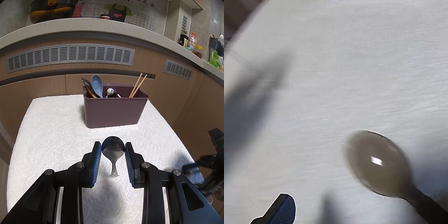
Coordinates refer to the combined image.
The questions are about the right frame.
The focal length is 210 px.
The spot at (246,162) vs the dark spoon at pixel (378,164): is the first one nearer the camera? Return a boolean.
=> false
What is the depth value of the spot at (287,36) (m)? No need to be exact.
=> ~0.29m
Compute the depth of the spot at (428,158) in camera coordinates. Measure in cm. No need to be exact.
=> ~12cm
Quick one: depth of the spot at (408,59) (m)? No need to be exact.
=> ~0.17m
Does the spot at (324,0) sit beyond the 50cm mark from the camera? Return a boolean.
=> false
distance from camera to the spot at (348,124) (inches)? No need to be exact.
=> ~7in
